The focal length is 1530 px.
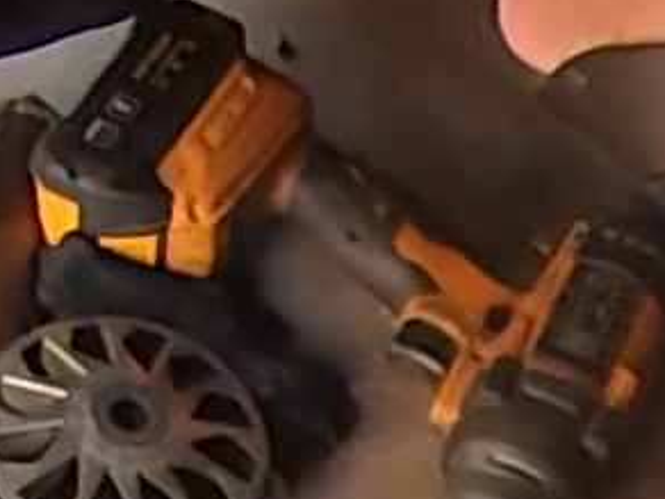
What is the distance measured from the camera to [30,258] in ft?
1.990

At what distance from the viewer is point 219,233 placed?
1.923ft

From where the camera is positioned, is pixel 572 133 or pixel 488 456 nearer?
pixel 488 456

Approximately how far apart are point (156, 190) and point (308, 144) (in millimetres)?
74

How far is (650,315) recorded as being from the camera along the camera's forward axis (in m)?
0.568

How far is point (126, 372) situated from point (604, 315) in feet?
0.569

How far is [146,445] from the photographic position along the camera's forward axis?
1.748 ft

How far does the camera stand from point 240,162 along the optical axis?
58.7cm

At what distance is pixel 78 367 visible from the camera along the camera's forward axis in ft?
1.800

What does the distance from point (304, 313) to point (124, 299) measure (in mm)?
78

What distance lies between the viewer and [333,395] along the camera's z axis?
1.956 feet

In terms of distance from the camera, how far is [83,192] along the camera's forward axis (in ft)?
1.857

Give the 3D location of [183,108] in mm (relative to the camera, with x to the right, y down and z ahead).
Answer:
(-58, -55, 597)

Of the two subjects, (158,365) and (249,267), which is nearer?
(158,365)

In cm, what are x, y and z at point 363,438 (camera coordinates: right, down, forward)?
(1.2, 7.3, 58.9)

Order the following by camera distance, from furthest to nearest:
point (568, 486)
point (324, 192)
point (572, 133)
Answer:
1. point (572, 133)
2. point (324, 192)
3. point (568, 486)

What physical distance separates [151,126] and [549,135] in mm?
184

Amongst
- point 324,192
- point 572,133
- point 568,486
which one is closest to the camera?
point 568,486

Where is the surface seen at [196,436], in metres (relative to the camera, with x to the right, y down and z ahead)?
(-0.048, 0.067, 0.546)

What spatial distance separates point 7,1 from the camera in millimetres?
513

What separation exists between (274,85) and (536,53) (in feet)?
0.410

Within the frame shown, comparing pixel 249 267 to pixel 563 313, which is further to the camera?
pixel 249 267

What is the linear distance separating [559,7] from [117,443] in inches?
10.21
